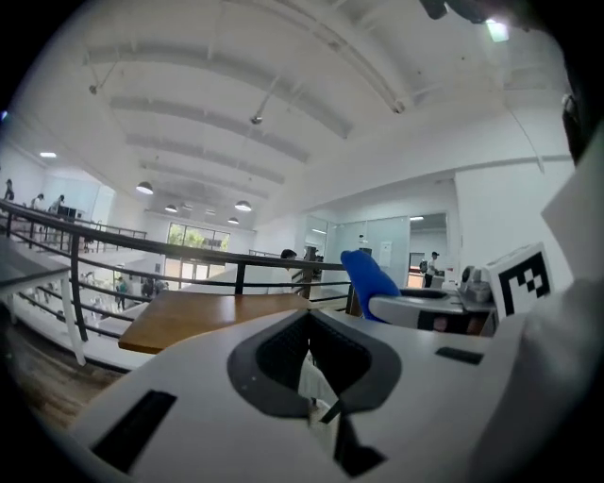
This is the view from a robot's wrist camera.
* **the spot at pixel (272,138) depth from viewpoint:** 2.9 m
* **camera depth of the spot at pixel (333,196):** 2.6 m
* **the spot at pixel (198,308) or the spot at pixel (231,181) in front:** The spot at pixel (198,308)
